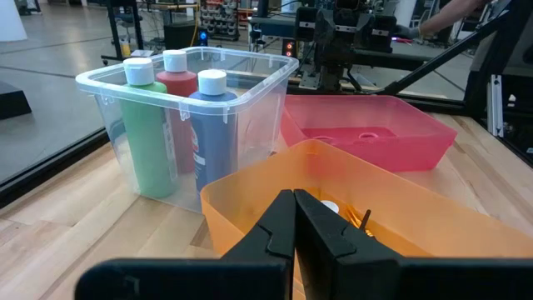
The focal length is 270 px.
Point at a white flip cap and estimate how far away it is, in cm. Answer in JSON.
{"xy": [137, 66], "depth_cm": 26.5}
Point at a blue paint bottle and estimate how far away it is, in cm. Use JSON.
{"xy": [213, 127], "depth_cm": 25.3}
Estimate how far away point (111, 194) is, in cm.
34.3
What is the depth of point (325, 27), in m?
0.500
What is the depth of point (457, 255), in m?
0.267
